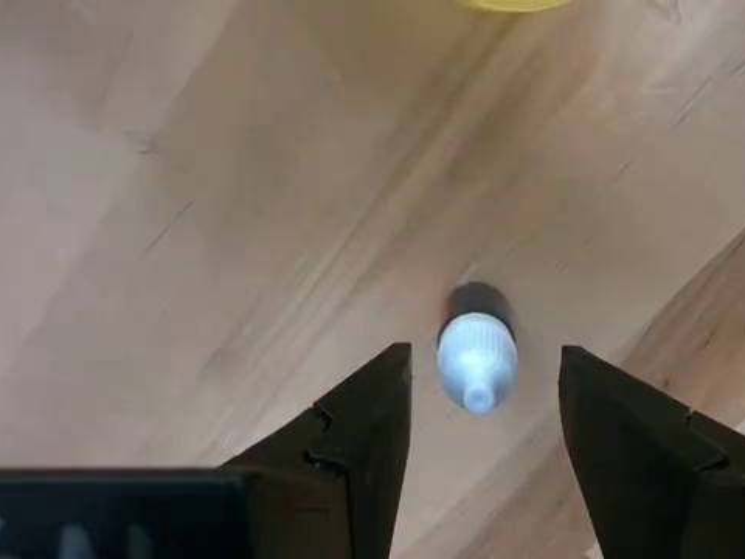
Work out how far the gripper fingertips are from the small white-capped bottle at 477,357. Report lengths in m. The distance from the fingertips to the small white-capped bottle at 477,357 is 0.009 metres.
